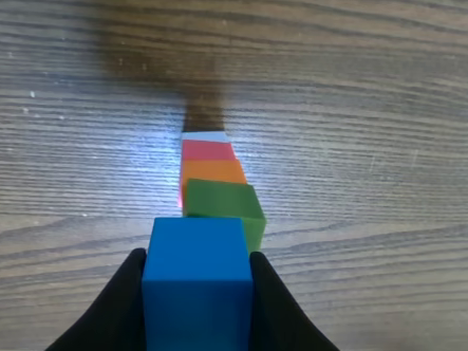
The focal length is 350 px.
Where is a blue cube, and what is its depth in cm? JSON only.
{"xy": [195, 281], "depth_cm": 7.8}
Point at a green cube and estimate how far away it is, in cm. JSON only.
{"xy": [203, 197], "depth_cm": 12.3}
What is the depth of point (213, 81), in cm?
19.7
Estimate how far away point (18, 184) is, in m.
0.217
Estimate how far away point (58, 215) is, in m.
0.226
